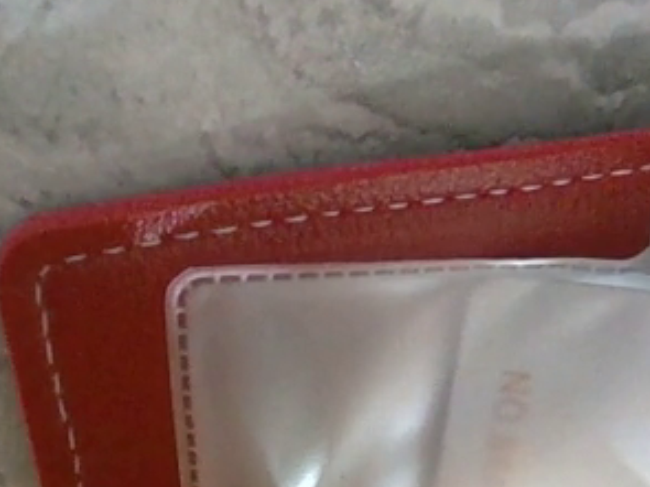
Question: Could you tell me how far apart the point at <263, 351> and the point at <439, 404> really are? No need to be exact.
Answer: 2 centimeters

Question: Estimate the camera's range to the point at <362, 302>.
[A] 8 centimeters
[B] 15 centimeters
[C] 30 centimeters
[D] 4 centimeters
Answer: A

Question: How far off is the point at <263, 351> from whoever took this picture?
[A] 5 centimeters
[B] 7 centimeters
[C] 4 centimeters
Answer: B

